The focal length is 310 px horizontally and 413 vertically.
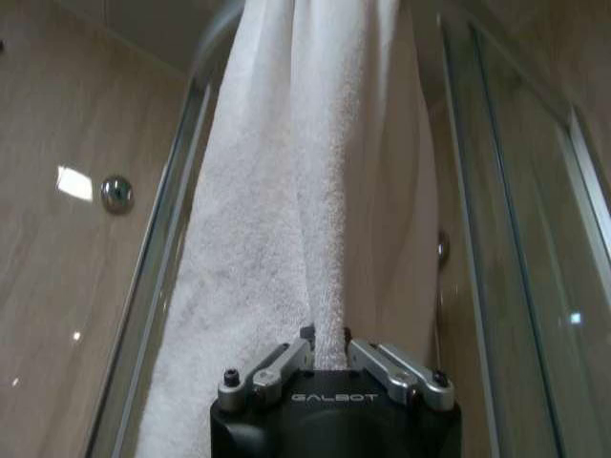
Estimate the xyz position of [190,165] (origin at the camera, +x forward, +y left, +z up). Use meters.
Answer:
(0.752, 0.288, 0.127)

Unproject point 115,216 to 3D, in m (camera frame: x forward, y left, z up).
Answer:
(0.999, 0.626, 0.045)

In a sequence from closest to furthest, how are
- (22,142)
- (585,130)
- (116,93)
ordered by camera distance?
(585,130) → (22,142) → (116,93)

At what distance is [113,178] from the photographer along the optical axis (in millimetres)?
1022

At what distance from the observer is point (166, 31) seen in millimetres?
1156

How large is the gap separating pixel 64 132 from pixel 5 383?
0.576 meters

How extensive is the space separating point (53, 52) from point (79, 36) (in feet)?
0.330

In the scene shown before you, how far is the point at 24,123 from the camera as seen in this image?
3.097 ft

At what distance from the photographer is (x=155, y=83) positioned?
1.199 meters

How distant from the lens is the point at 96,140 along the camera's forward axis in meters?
1.036

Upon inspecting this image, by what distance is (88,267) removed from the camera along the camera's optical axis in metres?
0.922

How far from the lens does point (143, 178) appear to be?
1.077 m

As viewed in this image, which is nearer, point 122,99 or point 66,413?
point 66,413

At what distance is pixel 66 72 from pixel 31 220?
1.380 ft

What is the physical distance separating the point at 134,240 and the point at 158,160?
0.810 feet

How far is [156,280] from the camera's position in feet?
1.948

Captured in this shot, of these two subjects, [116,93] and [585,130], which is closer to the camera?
[585,130]
